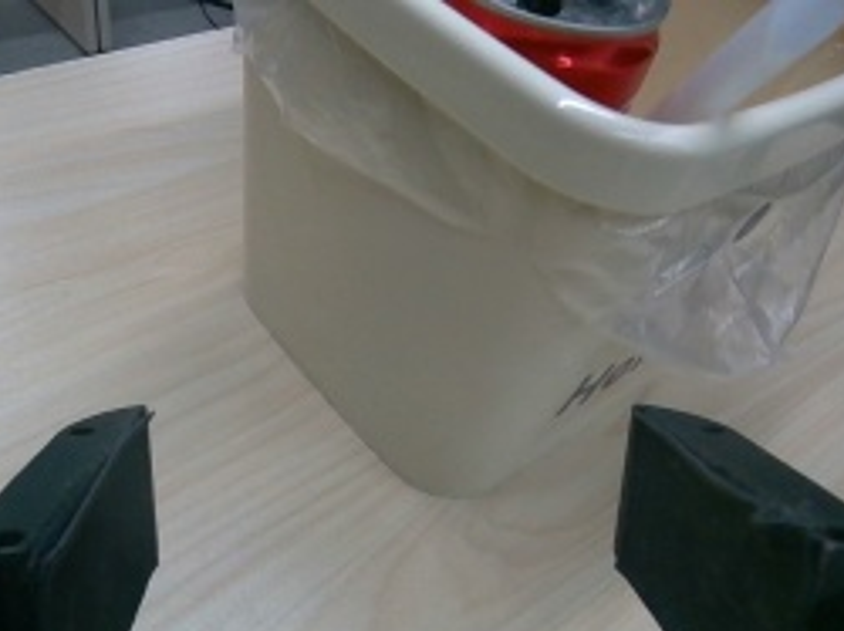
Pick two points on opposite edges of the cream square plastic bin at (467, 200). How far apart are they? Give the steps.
Real size ≈ 18.9 cm
Edges: (248, 248), (822, 248)
Apparent size = 822 − 248 = 574 px
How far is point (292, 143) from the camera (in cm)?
22.3
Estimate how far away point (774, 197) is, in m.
0.18
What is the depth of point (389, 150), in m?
0.18
